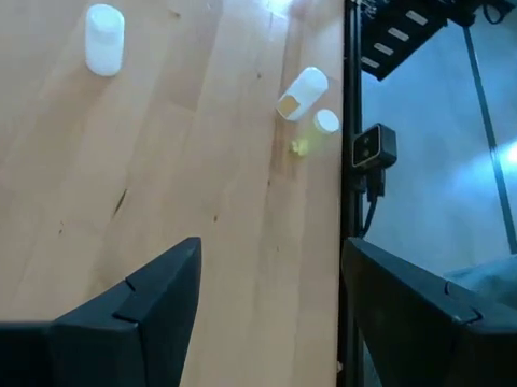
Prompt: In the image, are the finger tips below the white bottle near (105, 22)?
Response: yes

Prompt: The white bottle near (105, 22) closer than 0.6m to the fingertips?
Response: yes

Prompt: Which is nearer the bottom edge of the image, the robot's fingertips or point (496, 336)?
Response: point (496, 336)

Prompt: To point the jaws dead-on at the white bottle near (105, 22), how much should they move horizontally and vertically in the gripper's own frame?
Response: left: 0.127m / up: 0.095m

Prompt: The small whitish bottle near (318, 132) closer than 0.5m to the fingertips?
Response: yes

